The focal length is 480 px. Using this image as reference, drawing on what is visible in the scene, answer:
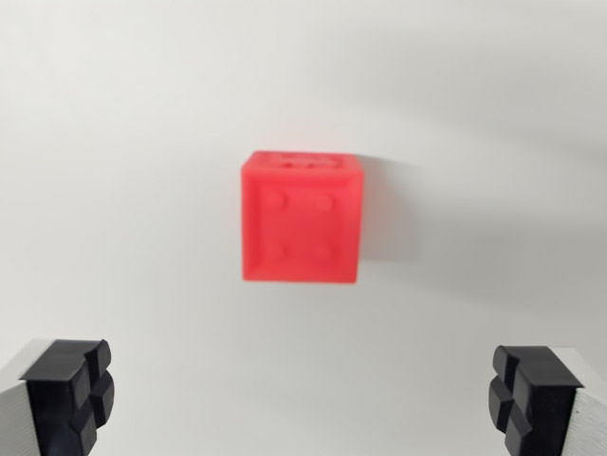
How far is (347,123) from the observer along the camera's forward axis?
25.0 centimetres

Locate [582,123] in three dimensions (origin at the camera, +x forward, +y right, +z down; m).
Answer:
(0.250, 0.140, -0.055)

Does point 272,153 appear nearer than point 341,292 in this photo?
Yes

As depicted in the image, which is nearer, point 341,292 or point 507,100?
point 507,100

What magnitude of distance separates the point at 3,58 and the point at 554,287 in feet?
1.042

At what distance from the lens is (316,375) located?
29.3 cm

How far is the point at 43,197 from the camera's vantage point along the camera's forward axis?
0.261m

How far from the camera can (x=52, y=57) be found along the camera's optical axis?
0.789 ft

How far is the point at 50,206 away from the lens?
263mm

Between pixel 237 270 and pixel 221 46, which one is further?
pixel 237 270

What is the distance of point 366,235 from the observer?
268mm

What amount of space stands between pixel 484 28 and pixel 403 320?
16.1cm

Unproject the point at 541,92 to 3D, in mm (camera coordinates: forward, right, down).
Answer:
(246, 117, -69)

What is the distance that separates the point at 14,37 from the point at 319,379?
24.6cm

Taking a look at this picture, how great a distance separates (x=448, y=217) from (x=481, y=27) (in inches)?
3.80

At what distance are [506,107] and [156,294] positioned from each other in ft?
0.710

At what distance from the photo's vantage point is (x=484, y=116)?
249mm

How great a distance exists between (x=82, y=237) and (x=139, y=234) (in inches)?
1.25

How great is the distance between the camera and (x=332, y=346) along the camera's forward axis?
28.8 cm

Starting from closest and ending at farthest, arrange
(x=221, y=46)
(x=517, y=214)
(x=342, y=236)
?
(x=342, y=236), (x=221, y=46), (x=517, y=214)

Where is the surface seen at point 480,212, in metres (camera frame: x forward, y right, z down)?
(0.264, 0.092, -0.009)

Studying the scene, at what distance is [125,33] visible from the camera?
9.35 inches

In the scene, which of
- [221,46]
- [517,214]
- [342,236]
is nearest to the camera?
[342,236]
